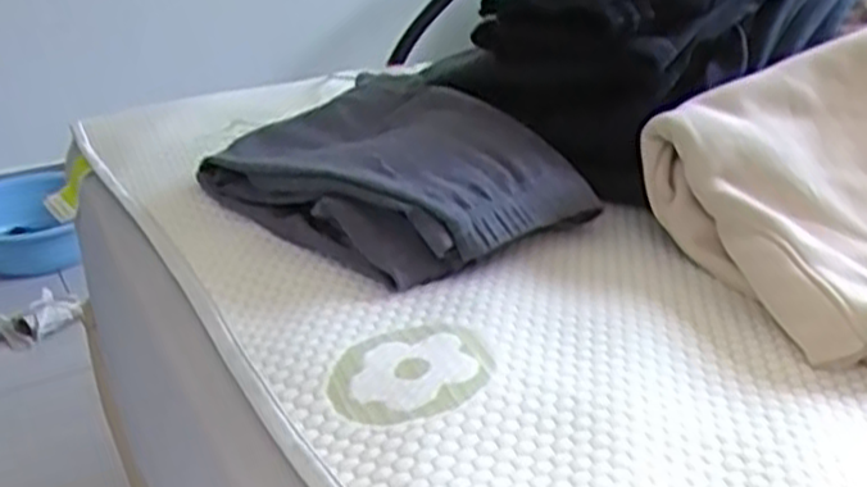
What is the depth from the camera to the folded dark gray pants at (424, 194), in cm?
74.4
